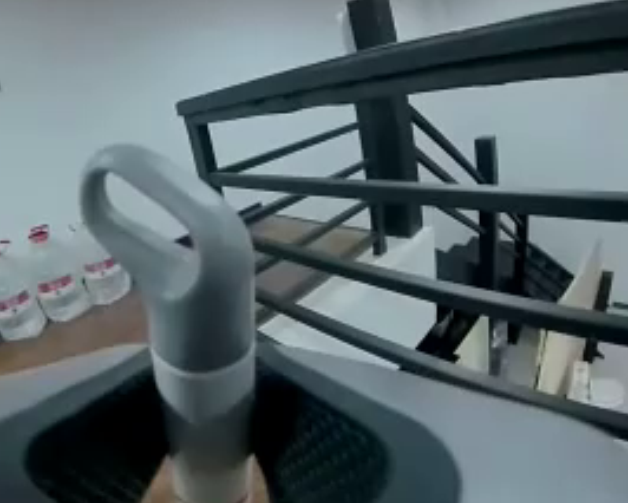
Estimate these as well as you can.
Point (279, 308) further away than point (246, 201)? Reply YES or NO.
NO.
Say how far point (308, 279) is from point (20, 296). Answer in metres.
1.51m.
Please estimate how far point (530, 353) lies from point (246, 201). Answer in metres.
4.72m.
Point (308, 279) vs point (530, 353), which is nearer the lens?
Point (308, 279).
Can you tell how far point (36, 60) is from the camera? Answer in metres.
1.42m.
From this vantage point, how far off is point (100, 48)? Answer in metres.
1.67m.
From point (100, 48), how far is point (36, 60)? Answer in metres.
0.41m.
